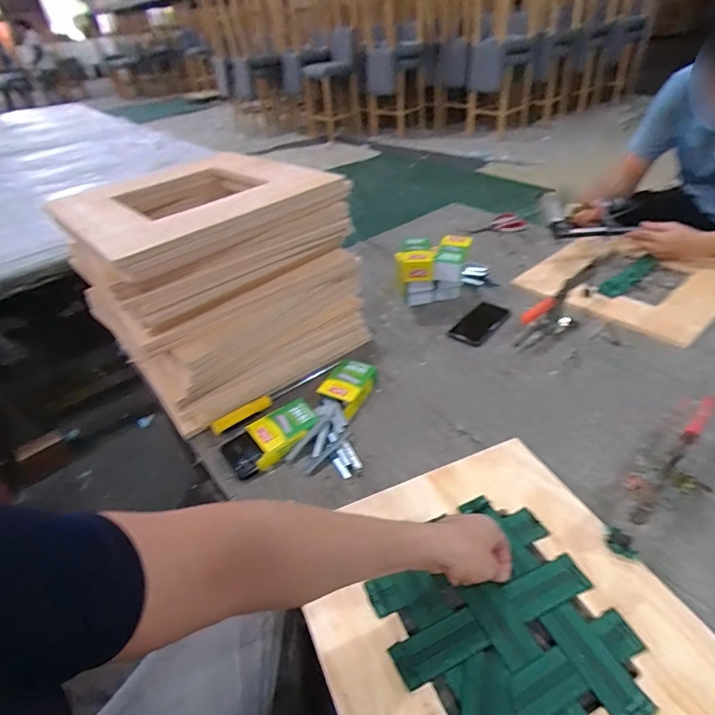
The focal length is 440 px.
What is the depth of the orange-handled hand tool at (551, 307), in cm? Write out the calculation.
Edge pixels: (520, 327), (614, 255)
Physical size parallel to the image plane ≈ 25.9 cm
Apparent size = sqrt((614 - 520)^2 + (327 - 255)^2) = 118 px
Distance = focal length * physical size / apparent size = 440 * 25.9 / 118 = 96.6 cm
